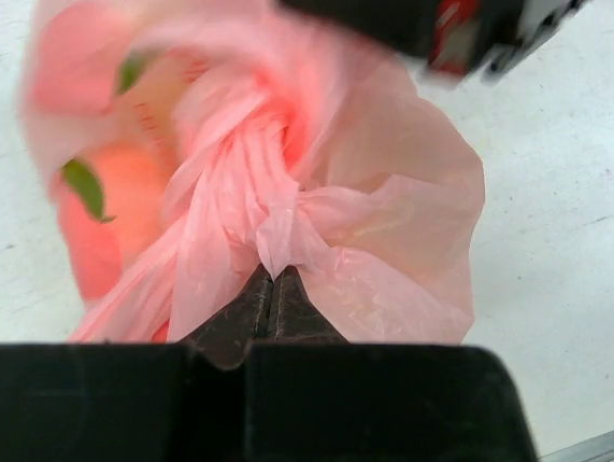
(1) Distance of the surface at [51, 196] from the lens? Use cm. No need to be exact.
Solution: approximately 27 cm
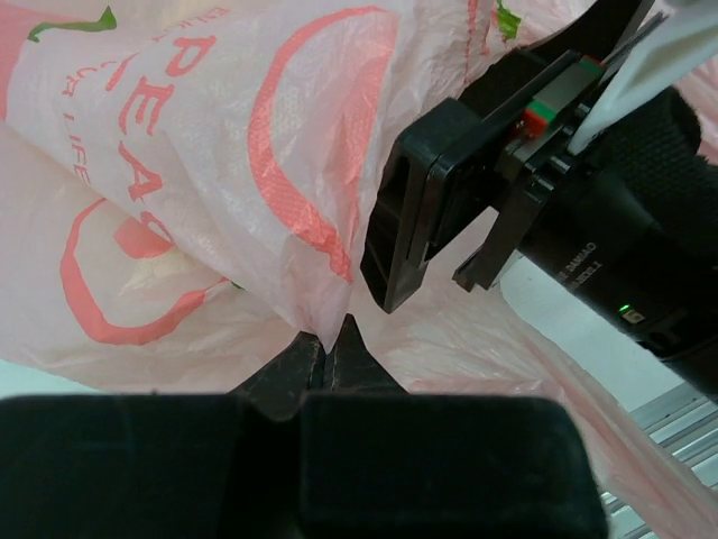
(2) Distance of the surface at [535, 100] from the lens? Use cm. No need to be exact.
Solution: approximately 11 cm
